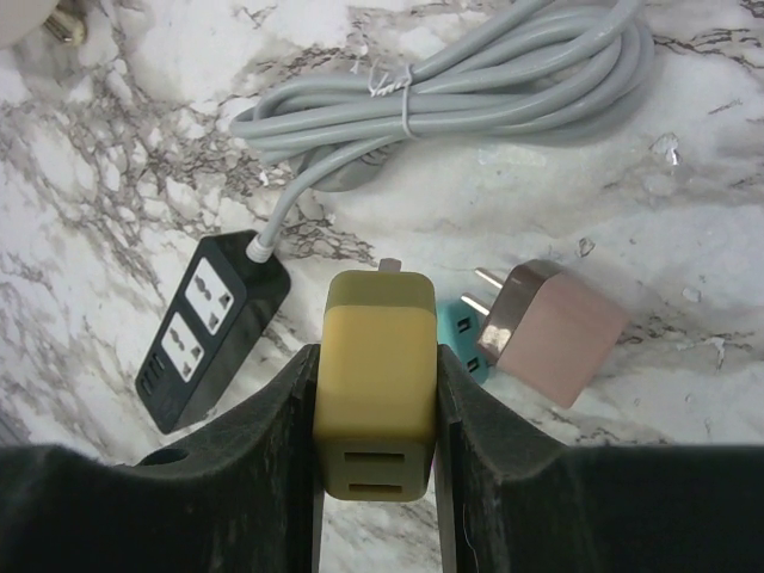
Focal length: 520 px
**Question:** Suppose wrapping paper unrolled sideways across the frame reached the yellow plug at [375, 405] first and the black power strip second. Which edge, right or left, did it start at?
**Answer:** right

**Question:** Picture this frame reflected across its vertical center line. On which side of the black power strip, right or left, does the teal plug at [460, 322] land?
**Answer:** left

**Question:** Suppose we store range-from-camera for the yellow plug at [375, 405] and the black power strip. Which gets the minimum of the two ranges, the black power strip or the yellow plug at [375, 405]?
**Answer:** the yellow plug

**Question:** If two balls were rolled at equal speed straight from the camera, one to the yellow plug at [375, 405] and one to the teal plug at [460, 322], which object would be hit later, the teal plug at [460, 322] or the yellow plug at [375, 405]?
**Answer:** the teal plug

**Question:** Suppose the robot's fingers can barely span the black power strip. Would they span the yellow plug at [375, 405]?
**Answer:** yes

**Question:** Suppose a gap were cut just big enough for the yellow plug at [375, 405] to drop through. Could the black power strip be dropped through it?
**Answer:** no

